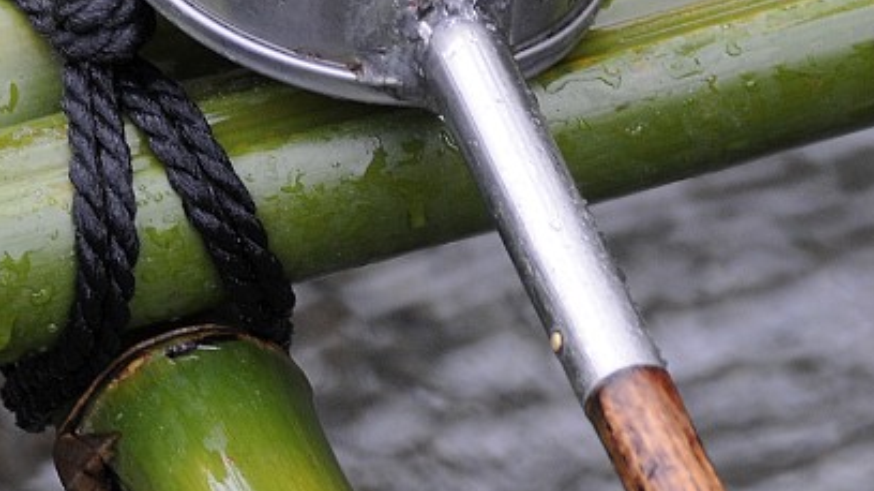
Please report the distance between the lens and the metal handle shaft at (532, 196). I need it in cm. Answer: approximately 58.2 cm
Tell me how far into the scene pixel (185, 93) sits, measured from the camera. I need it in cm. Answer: approximately 63.6 cm
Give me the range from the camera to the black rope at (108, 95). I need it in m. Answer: approximately 0.631 m
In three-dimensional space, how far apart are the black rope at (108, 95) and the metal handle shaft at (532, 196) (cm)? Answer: approximately 8.9 cm
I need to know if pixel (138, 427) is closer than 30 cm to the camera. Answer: no
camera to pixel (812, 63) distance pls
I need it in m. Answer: approximately 0.644 m
